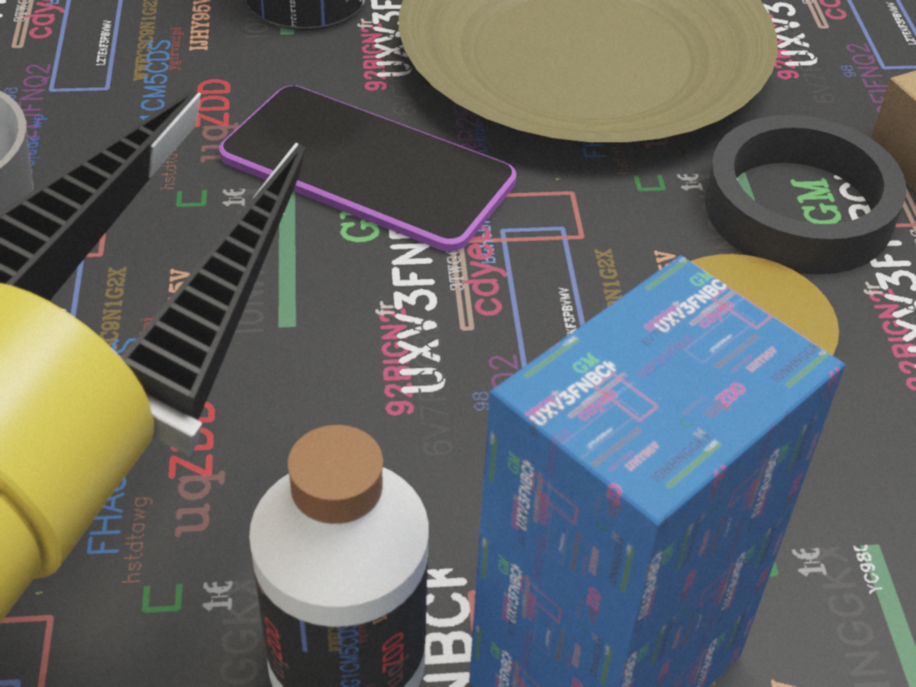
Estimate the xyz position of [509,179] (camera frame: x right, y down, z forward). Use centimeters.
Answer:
(2.7, -8.5, 69.8)

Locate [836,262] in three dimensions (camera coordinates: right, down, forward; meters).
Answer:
(0.187, -0.040, 0.663)

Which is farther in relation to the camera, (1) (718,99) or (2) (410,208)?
(1) (718,99)

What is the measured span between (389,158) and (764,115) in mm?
217

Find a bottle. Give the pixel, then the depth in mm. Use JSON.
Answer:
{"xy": [341, 567], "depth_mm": 430}

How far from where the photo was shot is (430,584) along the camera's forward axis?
0.538m

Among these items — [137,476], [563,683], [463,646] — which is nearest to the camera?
[563,683]

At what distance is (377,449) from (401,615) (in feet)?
0.206

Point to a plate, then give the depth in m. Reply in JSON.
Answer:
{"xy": [593, 62], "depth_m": 0.779}

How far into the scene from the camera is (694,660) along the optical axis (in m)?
0.469

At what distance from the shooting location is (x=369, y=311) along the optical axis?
0.641 metres

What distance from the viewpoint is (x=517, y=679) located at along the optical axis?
47.3cm

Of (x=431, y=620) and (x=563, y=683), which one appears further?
(x=431, y=620)

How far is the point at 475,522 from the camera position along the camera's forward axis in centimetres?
55.9

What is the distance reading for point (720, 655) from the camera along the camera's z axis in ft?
1.622

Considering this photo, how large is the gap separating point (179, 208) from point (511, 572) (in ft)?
1.092

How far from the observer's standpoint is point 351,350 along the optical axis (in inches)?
24.54

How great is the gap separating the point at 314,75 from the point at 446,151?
0.108 meters

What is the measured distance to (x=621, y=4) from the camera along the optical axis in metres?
0.821
